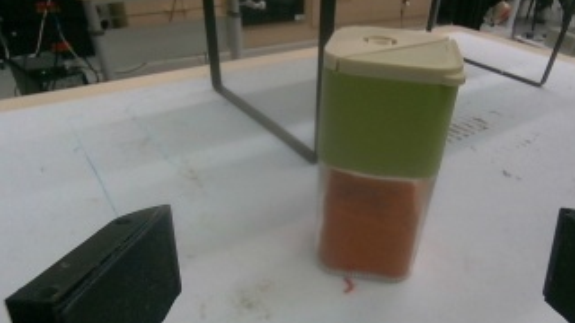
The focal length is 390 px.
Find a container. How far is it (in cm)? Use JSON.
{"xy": [385, 146], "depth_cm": 17.5}
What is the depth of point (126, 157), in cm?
32.5
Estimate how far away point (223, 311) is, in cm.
20.6
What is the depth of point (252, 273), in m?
0.229
